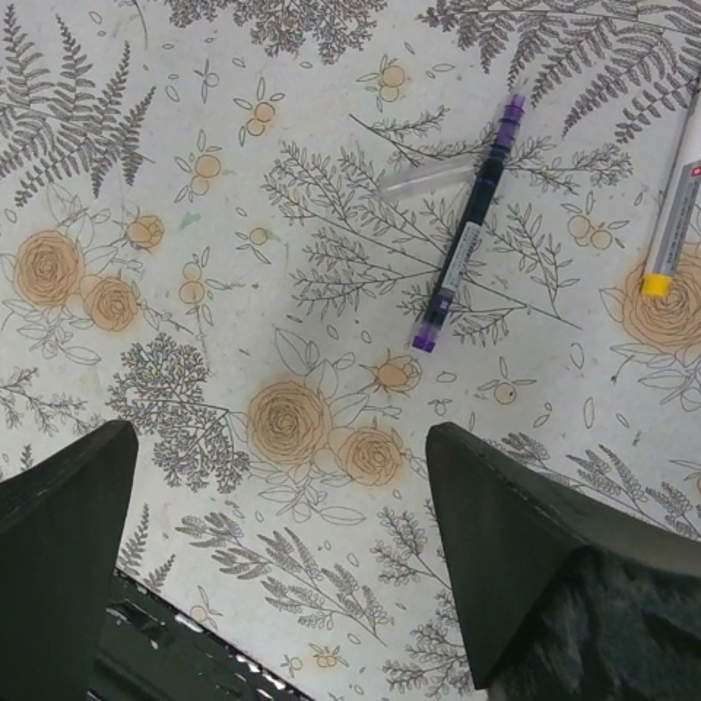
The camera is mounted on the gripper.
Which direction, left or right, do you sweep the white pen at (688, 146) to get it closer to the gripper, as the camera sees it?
Left.
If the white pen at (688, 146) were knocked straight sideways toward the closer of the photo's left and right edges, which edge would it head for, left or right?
Right.
